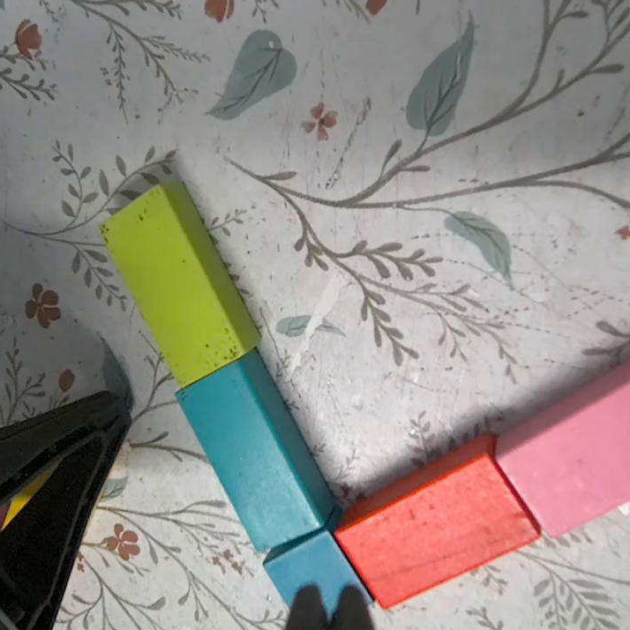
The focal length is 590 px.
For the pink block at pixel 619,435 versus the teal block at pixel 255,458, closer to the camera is the pink block.
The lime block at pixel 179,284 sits 20cm from the camera.
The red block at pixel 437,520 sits 19cm from the camera.
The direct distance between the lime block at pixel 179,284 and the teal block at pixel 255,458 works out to 6cm.
